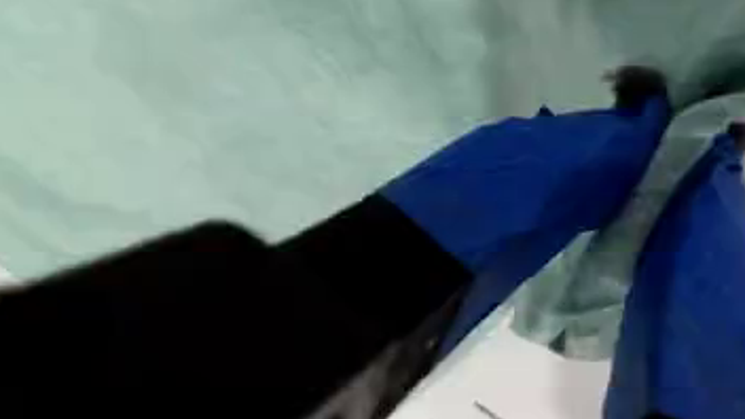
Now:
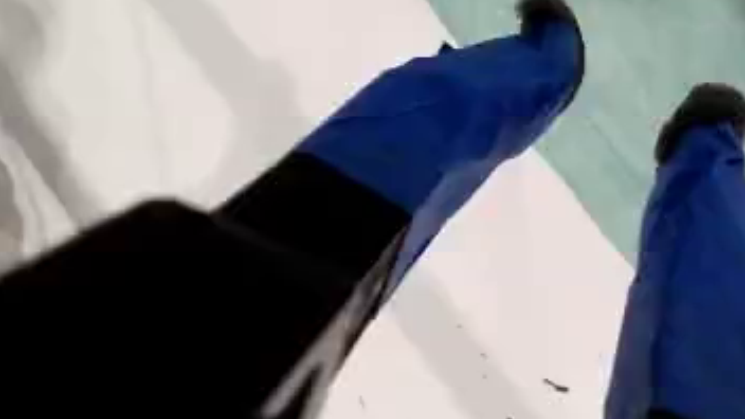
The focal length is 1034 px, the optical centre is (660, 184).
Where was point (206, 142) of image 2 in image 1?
out of view
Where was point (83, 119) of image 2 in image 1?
out of view
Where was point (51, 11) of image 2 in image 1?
out of view
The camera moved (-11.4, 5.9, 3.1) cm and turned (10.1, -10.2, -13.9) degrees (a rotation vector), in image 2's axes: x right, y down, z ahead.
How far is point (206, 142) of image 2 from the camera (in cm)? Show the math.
Match in image 1: out of view, so can't triangulate
Depth ≈ 45.1 cm
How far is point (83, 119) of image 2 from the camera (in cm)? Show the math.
Match in image 1: out of view, so can't triangulate
Depth ≈ 49.1 cm
